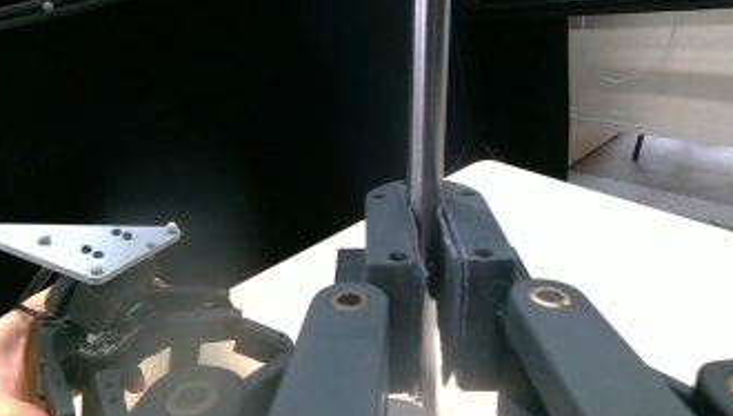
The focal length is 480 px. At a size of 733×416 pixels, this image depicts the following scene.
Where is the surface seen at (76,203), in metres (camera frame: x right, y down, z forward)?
(-0.628, -0.011, 1.056)

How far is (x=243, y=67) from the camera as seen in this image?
3.778ft

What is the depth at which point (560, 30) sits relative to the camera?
1.149 m

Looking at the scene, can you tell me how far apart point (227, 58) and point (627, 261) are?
38.59 inches

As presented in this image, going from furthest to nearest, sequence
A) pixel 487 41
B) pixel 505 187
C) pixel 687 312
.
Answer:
pixel 487 41, pixel 505 187, pixel 687 312

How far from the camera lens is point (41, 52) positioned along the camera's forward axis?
95.0 cm

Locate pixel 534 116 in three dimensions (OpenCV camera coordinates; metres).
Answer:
(0.457, -0.249, 1.297)

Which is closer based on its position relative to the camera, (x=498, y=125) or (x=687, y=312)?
(x=687, y=312)

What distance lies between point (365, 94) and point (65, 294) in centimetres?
115.7

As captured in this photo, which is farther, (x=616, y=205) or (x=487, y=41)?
(x=487, y=41)

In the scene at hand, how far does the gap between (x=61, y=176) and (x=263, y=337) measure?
3.096ft

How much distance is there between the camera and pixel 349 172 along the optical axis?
4.525 ft

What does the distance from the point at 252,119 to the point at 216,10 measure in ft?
0.851

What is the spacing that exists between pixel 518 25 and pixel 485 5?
103 mm

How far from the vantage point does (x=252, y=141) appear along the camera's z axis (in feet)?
3.959

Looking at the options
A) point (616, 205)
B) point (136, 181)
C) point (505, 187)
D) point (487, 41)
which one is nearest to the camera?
point (616, 205)

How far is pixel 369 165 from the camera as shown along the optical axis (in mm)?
1408

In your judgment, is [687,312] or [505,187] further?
[505,187]

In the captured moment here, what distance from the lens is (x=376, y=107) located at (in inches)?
53.80

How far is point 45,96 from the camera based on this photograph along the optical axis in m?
0.976

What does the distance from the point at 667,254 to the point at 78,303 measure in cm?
45.1

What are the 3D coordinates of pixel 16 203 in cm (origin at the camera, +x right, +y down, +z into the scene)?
(-72.2, -1.0, 100.7)

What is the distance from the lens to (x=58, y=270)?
24.3cm
